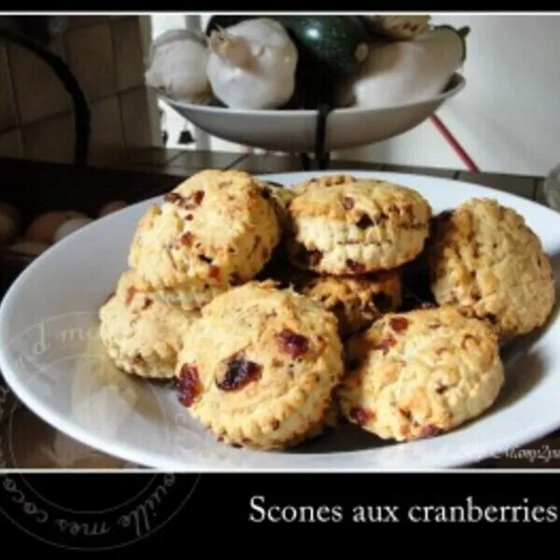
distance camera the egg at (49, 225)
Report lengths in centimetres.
91.4 centimetres
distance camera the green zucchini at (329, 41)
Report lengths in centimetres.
87.4 centimetres
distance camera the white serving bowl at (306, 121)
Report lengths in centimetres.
87.5 centimetres
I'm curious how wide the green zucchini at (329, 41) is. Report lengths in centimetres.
4.2 centimetres
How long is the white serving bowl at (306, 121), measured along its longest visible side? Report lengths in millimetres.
213 millimetres
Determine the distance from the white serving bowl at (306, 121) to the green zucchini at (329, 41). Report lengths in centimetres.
5.9 centimetres
